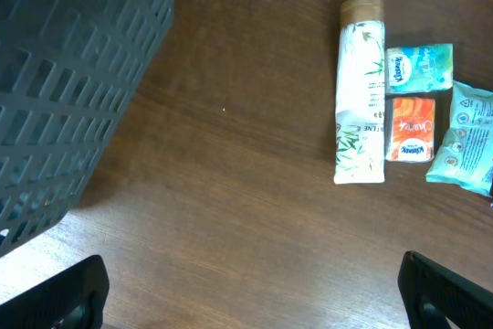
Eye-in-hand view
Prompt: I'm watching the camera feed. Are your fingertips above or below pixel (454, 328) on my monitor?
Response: Above.

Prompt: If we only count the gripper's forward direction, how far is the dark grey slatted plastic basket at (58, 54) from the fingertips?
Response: Roughly 5.5 in.

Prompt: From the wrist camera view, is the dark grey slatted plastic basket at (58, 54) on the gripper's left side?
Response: yes

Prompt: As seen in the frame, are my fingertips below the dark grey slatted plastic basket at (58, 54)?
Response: Yes.

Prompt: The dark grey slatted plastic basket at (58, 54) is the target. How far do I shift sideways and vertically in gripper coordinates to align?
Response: 5.2 in to the left and 2.0 in up.

